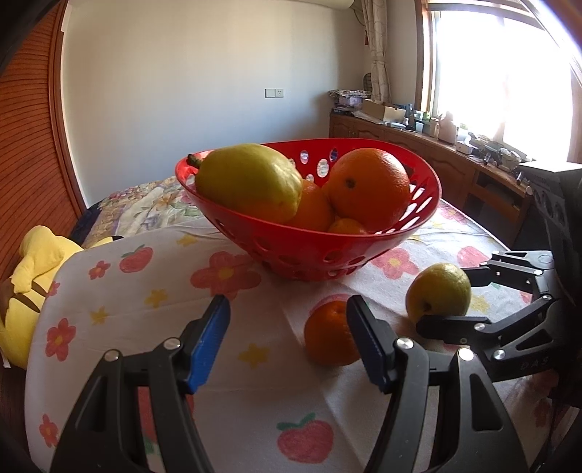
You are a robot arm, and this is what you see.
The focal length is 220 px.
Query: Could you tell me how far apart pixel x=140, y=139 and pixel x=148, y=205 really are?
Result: ~109.6 cm
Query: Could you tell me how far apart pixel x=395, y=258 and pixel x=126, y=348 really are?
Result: ~28.4 cm
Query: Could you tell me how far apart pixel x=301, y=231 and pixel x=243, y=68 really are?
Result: ~201.3 cm
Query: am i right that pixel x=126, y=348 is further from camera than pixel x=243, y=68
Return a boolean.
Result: false
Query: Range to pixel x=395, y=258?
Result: ~23.2 cm
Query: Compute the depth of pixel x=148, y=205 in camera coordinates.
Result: ~87.5 cm
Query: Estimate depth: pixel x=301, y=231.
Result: ~10.7 cm
